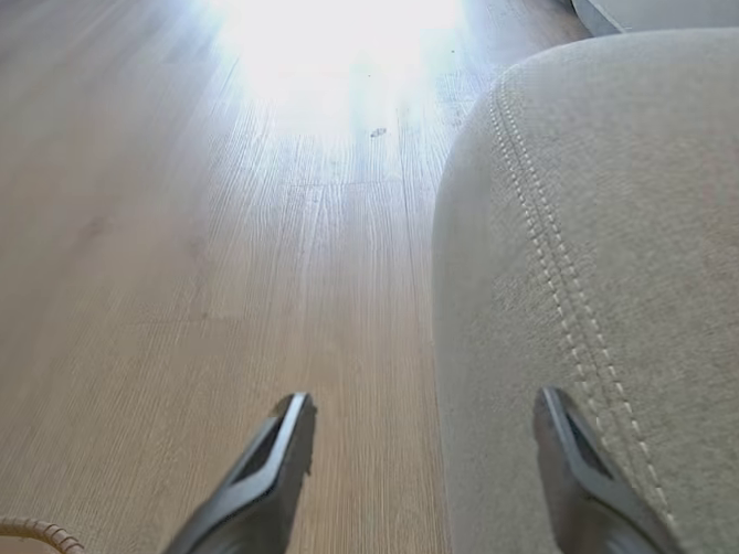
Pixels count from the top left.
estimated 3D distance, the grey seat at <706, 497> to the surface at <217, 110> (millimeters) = 1152
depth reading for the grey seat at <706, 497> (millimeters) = 121
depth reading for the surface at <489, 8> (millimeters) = 1520
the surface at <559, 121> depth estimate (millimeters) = 271
